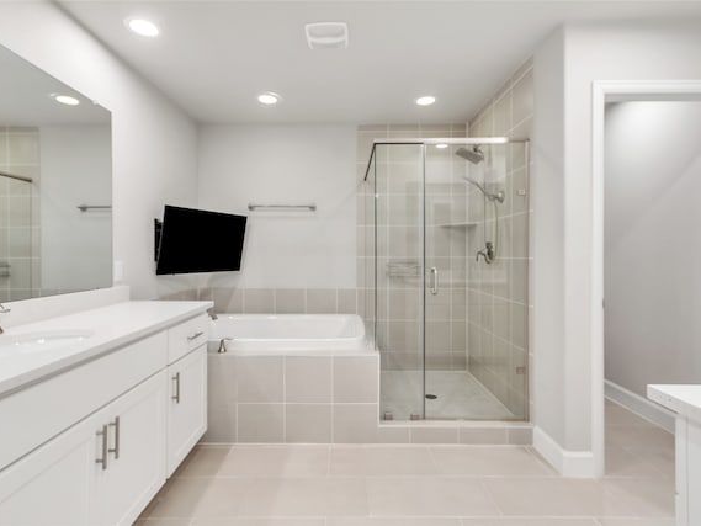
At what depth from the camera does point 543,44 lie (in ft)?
7.13

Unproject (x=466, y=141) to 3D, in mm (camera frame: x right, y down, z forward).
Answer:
(773, -816, 2474)

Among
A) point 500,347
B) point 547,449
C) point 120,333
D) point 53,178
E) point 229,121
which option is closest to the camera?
point 120,333

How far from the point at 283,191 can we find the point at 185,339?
1.98m

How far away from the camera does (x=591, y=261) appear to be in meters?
1.95

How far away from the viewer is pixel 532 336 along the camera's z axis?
7.57 feet

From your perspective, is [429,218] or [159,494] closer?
[159,494]

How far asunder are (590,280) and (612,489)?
1.04 m

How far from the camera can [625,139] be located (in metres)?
2.88

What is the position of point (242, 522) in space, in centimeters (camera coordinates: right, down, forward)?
(-47, 113, 160)

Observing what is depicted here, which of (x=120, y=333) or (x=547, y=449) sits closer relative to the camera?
(x=120, y=333)

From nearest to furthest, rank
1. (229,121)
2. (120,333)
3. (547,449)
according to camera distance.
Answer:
(120,333), (547,449), (229,121)

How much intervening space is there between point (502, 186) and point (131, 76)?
2553 mm

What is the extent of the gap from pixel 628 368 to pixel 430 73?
2.67 m

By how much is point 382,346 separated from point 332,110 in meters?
2.03

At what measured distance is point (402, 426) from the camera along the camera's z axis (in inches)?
90.5

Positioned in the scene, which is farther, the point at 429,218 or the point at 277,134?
the point at 277,134

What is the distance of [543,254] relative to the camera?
2.16 meters

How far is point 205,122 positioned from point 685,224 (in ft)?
12.7

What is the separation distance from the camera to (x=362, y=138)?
3527 millimetres

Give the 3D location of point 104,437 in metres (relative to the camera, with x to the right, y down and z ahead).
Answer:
(-0.82, 0.58, 1.22)

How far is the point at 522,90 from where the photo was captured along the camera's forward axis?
2.44 metres

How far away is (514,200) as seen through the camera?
2437mm
